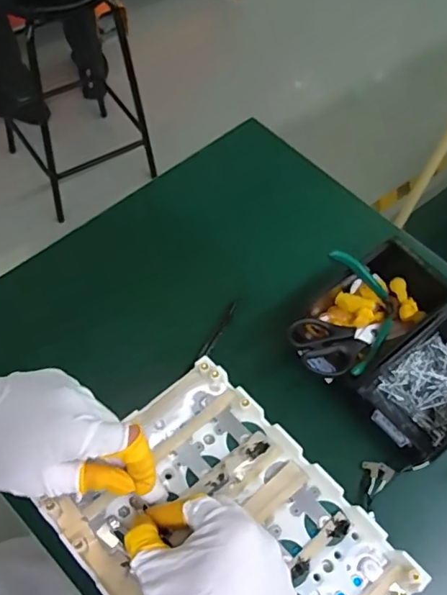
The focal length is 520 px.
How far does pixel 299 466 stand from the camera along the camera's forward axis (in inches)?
15.51

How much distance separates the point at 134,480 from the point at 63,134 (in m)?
2.07

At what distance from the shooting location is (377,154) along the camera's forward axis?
7.773 feet

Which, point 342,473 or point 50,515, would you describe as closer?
point 50,515

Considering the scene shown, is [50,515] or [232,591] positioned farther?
[50,515]

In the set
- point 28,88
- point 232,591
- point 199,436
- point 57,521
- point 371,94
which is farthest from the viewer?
point 371,94

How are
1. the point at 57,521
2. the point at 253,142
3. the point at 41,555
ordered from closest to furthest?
1. the point at 57,521
2. the point at 41,555
3. the point at 253,142

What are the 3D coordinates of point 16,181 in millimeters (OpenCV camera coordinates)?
(-869, -473, 2250)

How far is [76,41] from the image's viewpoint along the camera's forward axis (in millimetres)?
2083

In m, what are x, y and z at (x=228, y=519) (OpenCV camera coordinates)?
(0.003, 0.135, 0.300)

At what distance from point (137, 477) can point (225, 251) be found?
51.4 cm

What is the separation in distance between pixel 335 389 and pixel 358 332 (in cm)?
7.4

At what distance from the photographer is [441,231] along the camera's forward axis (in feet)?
5.68

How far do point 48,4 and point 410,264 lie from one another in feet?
4.09

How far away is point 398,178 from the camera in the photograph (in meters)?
2.37

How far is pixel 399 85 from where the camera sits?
2308 millimetres

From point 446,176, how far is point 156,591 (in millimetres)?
2214

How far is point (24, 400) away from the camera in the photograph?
1.084ft

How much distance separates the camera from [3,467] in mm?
314

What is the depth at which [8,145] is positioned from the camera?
2178mm

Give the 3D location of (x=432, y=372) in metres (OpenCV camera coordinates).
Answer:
(0.250, 0.092, 0.623)

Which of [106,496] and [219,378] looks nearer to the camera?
[106,496]

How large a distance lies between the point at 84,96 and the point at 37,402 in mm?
2059
